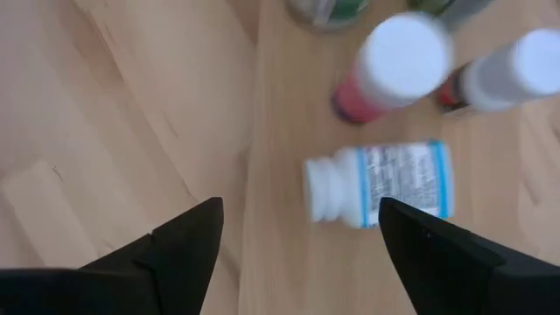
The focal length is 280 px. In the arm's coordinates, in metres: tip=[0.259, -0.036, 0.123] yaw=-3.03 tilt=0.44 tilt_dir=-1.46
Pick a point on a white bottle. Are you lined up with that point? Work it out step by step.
White bottle: at (383, 185)
Going straight down, the gripper lands at: (293, 196)
Error right in the picture ≈ 0.049 m
Error up in the picture ≈ 0.008 m
Picture right, in the arm's axes = (cos(yaw), sin(yaw)) = (cos(-3.03), sin(-3.03)) = (-0.994, -0.111)
Picture up, in the arm's axes = (-sin(yaw), cos(yaw)) = (0.111, -0.994)
Move = error right × picture right + error up × picture up = 0.049 × (-0.994, -0.111) + 0.008 × (0.111, -0.994) = (-0.048, -0.013) m
New position = tip + move = (0.259, -0.036) + (-0.048, -0.013) = (0.211, -0.049) m
Distance to move = √((-0.048)² + (-0.013)²) = 0.050 m
Lined up (within 0.02 m)? 0.050 ≥ 0.02, so no
